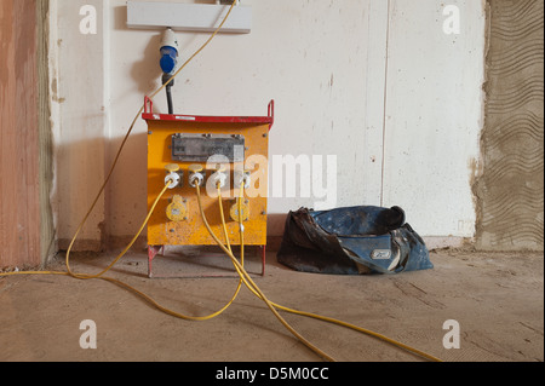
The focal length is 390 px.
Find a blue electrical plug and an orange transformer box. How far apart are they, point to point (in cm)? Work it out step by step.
Blue electrical plug: at (168, 52), depth ≈ 151.2 cm
Orange transformer box: at (206, 170), depth ≈ 128.2 cm
Offset across the image ≈ 50.2 cm
Depth offset = 151.2 - 128.2 = 23.0 cm
Distance = sqrt(offset across the image^2 + depth offset^2) = sqrt(50.2^2 + 23.0^2) = 55.2 cm
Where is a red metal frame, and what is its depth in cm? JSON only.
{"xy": [207, 117], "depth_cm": 123.7}
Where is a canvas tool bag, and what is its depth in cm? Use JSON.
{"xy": [353, 242], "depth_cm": 137.4}
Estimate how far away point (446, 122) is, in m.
1.701
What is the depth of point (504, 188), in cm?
168.9
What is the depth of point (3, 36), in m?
1.277
